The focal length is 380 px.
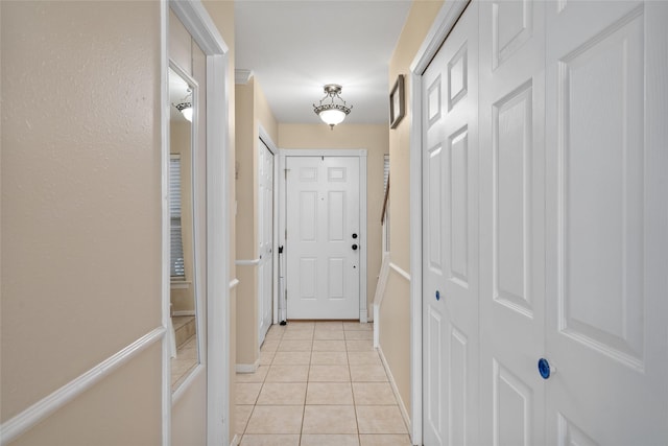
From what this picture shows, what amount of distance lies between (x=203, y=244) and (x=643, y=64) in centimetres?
163

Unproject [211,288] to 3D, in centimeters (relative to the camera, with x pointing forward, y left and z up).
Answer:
(181, 58, -31)

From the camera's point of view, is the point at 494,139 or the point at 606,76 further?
the point at 494,139

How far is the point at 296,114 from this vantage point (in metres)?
4.36

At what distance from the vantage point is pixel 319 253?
190 inches

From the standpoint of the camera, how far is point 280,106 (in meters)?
4.06

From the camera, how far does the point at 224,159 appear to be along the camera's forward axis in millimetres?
1834

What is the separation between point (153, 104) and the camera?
111cm

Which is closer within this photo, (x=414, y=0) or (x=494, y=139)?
(x=494, y=139)

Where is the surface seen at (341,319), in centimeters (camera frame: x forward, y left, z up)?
(483, -10, -122)

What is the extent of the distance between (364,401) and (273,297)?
7.18ft

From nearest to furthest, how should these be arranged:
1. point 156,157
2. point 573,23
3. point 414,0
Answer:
point 573,23, point 156,157, point 414,0

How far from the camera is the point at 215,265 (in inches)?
71.5

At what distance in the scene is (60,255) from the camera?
0.74 metres

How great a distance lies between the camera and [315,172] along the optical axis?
482cm

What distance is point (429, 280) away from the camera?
6.43 ft

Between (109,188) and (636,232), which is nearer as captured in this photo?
(636,232)

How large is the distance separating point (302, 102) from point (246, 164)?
108 centimetres

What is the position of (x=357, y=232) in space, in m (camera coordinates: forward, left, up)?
(4.82, -0.30, -0.12)

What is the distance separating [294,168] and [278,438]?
3.25 metres

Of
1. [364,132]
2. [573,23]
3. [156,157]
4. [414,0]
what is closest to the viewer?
[573,23]

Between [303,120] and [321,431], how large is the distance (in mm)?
3435

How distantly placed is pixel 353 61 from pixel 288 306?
3.04 meters
